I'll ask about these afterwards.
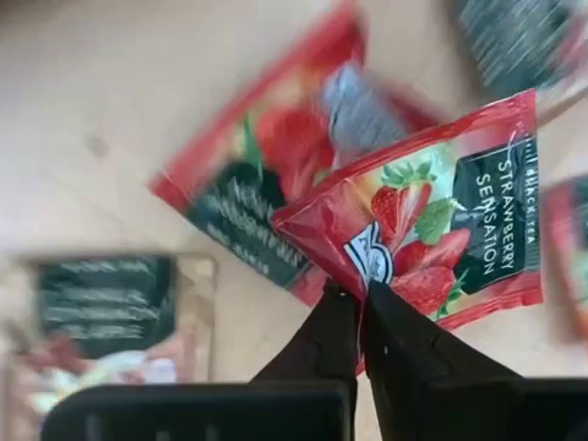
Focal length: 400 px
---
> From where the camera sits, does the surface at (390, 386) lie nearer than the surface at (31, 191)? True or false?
true
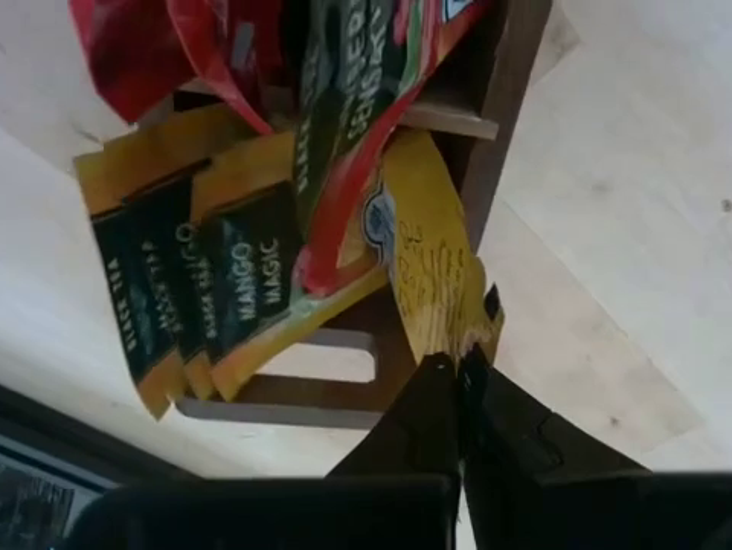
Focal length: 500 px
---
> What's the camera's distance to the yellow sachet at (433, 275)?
about 97 millimetres
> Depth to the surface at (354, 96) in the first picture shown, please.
about 116 millimetres
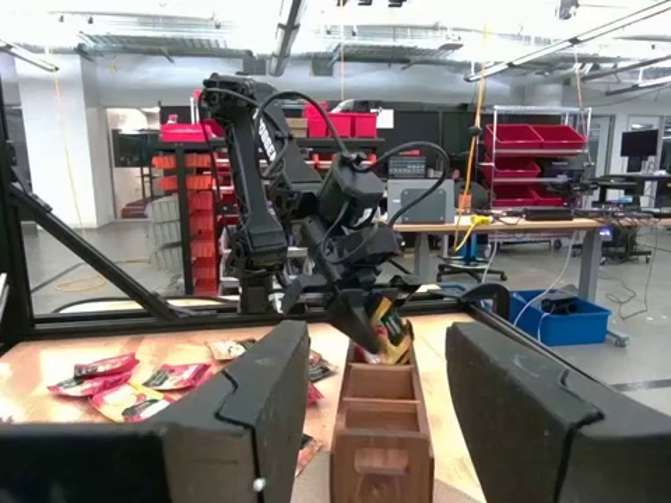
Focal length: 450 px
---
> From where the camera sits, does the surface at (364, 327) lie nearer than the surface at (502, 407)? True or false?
false
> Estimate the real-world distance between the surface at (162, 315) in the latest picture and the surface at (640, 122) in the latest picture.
about 6235 millimetres
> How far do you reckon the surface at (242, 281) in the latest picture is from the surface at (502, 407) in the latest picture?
about 684 millimetres
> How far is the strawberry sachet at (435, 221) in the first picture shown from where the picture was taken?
about 106 millimetres
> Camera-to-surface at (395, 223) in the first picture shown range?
about 103 millimetres
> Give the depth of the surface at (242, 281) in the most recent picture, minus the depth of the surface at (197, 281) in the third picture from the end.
605 millimetres
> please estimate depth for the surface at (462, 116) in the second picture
about 99 millimetres
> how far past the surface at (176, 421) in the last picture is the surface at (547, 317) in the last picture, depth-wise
about 2814 millimetres
